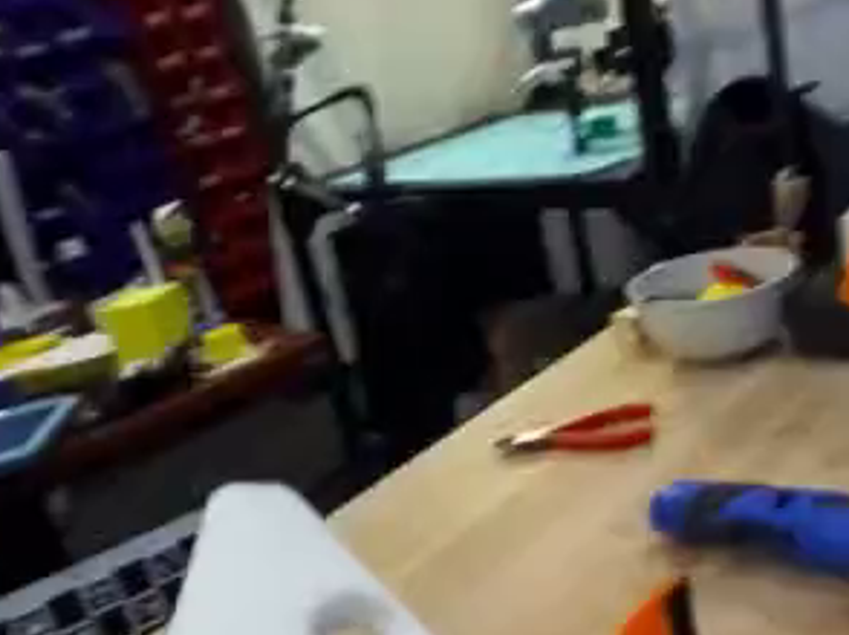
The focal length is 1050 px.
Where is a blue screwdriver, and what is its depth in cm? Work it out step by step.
Pixel: (827, 535)
Edges: (819, 571), (828, 491)
Span in pixels = sqrt((828 - 819)^2 + (571 - 491)^2) = 81 px
Real span ≈ 4.5 cm
Depth = focal length * real span / span in pixels = 1050 * 4.5 / 81 = 58.3 cm
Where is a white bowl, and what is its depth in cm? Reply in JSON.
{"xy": [706, 298], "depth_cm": 93.5}
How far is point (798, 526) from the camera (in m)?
0.594
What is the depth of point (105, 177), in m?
3.778
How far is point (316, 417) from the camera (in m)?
3.954
